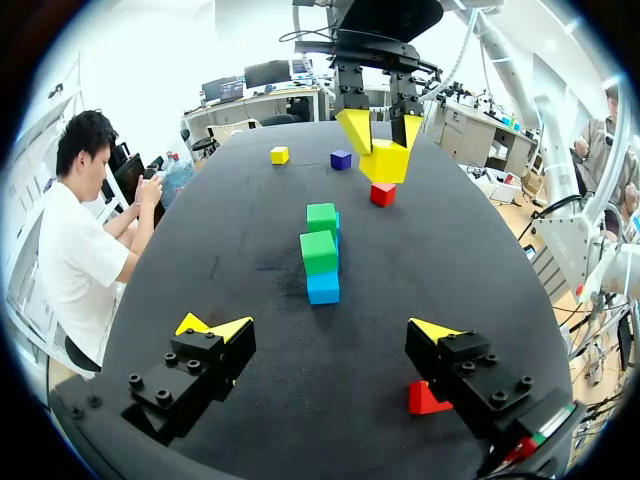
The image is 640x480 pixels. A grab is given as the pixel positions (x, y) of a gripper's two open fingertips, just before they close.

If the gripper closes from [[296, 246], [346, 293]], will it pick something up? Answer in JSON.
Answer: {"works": true}

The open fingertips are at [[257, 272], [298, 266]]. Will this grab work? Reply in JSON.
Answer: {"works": false, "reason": "finger_hits_object"}

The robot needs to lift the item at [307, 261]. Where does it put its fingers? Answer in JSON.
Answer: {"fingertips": [[295, 274], [346, 267]]}

